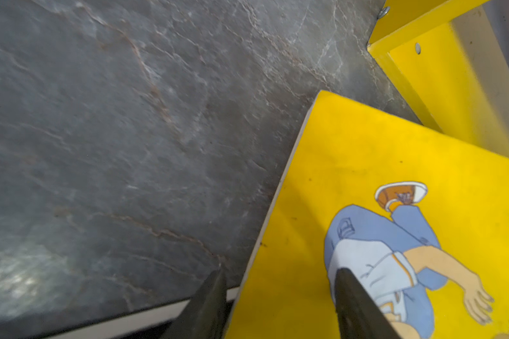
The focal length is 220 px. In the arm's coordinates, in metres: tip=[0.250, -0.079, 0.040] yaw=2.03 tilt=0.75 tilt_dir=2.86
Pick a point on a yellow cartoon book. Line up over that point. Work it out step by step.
Yellow cartoon book: pixel (452, 227)
Spot straight below the gripper: (271, 282)
Gap right in the image ≈ 0.080 m
Gap up in the image ≈ 0.020 m
Image right, in the arm's axes = (cos(yaw), sin(yaw)) = (cos(2.03), sin(2.03)) = (-0.443, 0.896)
Image up, in the arm's axes = (-sin(yaw), cos(yaw)) = (-0.896, -0.443)
Move = gap right × image right + gap up × image up = 0.080 × (-0.443, 0.896) + 0.020 × (-0.896, -0.443) = (-0.053, 0.063) m
New position = tip + move = (0.250, -0.079) + (-0.053, 0.063) = (0.197, -0.016) m
Distance to move = √((-0.053)² + 0.063²) = 0.082 m
Lined up before the move (within 0.02 m)? 0.082 ≥ 0.02, so no
